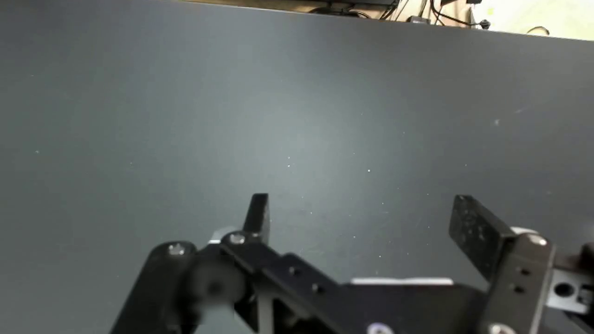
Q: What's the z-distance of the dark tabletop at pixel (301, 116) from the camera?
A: Maybe 0.490 metres.
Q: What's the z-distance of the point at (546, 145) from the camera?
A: Maybe 0.504 metres.
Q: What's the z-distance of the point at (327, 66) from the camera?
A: Maybe 0.469 metres.
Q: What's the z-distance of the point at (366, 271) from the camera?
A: Maybe 0.573 metres.
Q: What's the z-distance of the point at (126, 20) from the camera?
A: Maybe 0.450 metres.
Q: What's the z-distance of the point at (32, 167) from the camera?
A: Maybe 0.519 metres.
